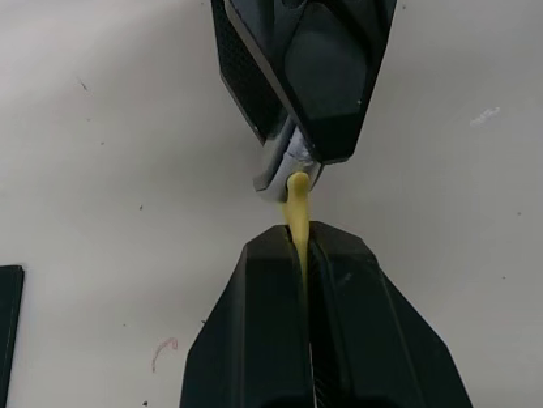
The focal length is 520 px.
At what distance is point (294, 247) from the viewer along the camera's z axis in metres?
0.086

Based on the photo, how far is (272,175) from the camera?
0.098m

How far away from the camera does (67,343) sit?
6.44 inches

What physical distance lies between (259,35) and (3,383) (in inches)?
5.87

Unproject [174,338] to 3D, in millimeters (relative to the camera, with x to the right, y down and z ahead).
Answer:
(-29, 40, 151)

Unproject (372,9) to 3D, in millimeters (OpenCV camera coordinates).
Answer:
(15, -30, 78)

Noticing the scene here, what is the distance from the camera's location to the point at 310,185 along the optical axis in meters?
0.097

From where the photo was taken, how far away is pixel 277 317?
67 millimetres

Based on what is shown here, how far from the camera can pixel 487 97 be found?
0.475ft

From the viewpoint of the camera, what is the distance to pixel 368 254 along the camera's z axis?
8.1 centimetres

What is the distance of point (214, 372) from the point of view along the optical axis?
63mm

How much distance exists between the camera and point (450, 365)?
0.067 m

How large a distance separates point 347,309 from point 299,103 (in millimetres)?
30

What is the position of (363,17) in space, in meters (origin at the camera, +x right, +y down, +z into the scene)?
(0.014, -0.028, 0.077)
